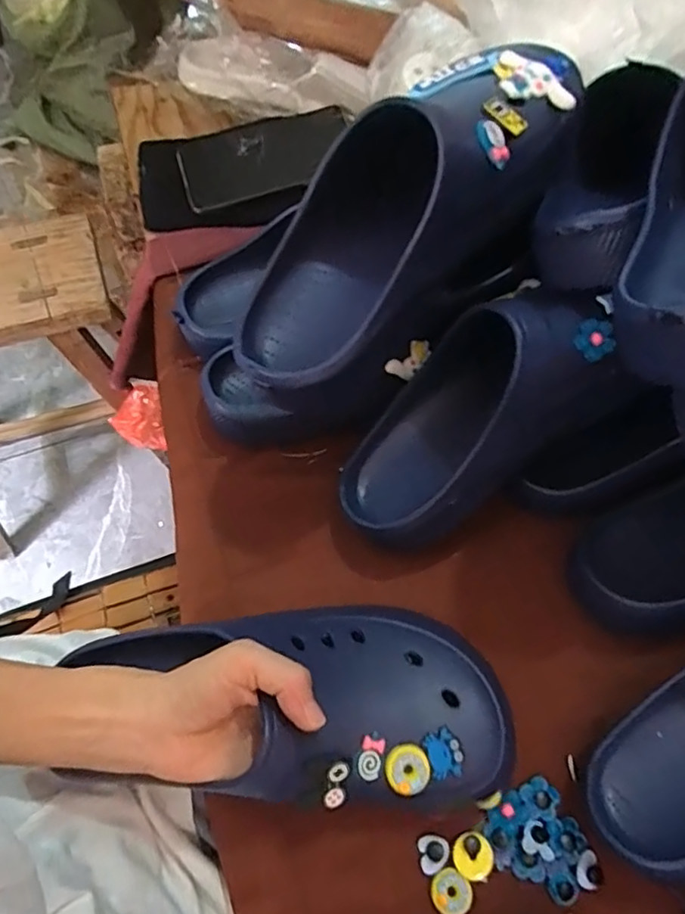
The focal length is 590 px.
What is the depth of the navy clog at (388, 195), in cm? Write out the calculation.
Endpoints: (235, 359), (576, 64)
Actual span ~ 25.8 cm
Span in pixels = sqrt((576 - 235)**2 + (359 - 64)**2) = 451 px
Distance from the camera = focal length * actual span / span in pixels = 590 * 25.8 / 451 = 33.8 cm
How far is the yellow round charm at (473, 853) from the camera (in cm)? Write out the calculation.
Endpoints: (473, 830), (473, 883)
Actual span ~ 3.2 cm
Span in pixels = 883 - 830 = 53 px
Distance from the camera = focal length * actual span / span in pixels = 590 * 3.2 / 53 = 35.6 cm
